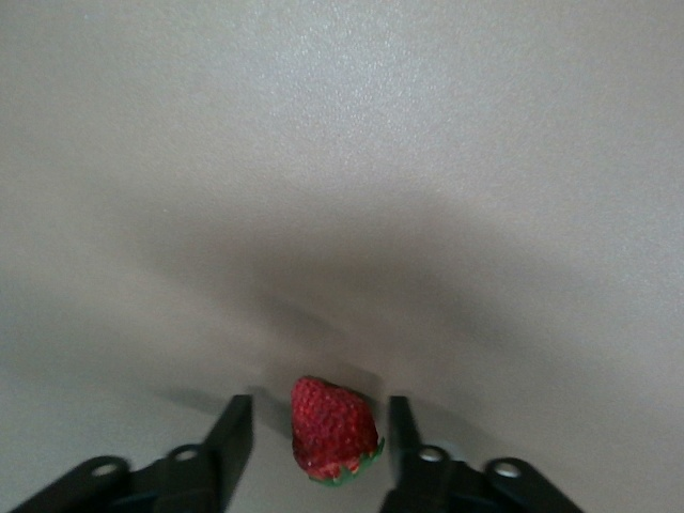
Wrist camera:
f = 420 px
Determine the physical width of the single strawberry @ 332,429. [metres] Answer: I'd estimate 0.03m.
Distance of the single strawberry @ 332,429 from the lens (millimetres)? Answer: That's 143mm.
